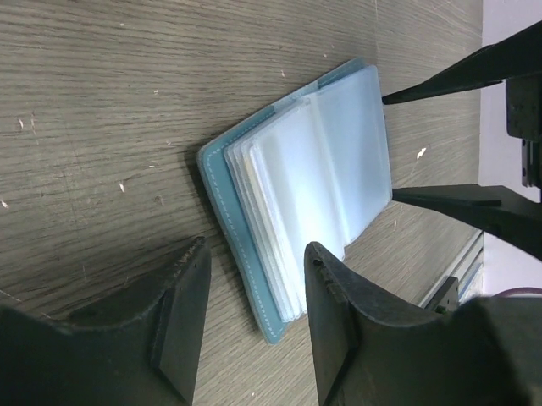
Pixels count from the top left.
1. depth from camera for pixel (x=323, y=269)
Report lengths in centimeters. No need to be exact. Return JSON.
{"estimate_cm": 11}
2. From this vantage point, how far off is pixel (x=77, y=101), in centimeters? No need to be exact. Return JSON.
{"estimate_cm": 11}
3. distance from camera to pixel (x=102, y=388), in centimeters? No need to be exact. Return JSON.
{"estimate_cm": 6}
4. What's the distance from my viewpoint to pixel (x=505, y=60), in centimeters? No need to be exact. Return JSON.
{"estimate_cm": 18}
